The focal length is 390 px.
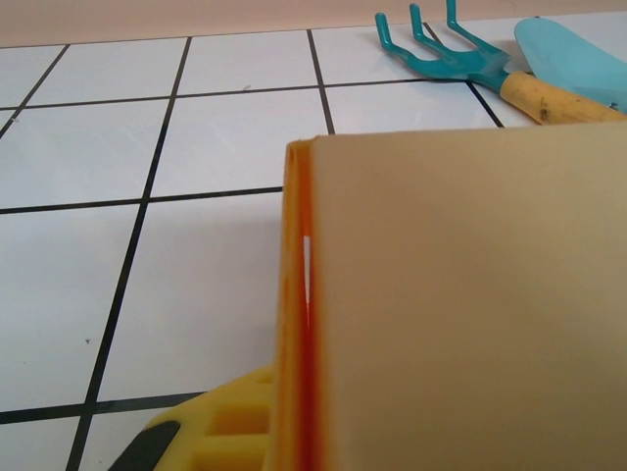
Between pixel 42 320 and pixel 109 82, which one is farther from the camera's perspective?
pixel 109 82

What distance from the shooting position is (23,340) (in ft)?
0.469

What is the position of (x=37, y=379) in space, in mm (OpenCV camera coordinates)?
(-95, 49, 133)

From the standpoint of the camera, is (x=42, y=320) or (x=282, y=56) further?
(x=282, y=56)

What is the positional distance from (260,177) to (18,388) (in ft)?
0.431

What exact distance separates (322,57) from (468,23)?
14.0 centimetres

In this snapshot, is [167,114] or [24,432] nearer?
[24,432]

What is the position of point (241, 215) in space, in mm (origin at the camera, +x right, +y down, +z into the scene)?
(-33, -11, 184)

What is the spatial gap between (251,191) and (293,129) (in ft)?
0.188

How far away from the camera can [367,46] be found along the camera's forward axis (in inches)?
11.85

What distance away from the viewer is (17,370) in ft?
0.445

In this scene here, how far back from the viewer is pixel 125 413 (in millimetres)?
125

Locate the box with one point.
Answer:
(460,294)

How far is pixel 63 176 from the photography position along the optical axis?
8.10 inches

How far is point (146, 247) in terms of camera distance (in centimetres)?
17.2

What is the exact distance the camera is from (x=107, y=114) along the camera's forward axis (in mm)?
246

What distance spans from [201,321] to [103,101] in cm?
19.0

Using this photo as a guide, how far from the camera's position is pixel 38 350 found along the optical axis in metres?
0.140
